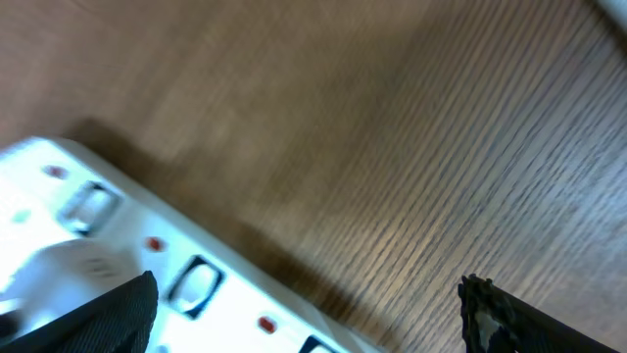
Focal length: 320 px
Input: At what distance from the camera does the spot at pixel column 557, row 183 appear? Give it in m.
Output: 0.127 m.
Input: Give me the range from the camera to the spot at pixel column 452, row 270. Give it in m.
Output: Somewhere near 0.132 m.
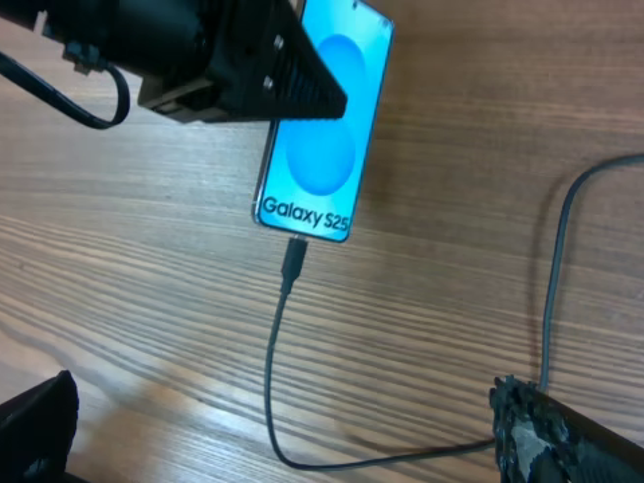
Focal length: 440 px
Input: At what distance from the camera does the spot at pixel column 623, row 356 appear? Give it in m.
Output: 0.273 m.
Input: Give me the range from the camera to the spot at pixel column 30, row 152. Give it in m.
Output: Somewhere near 0.413 m.
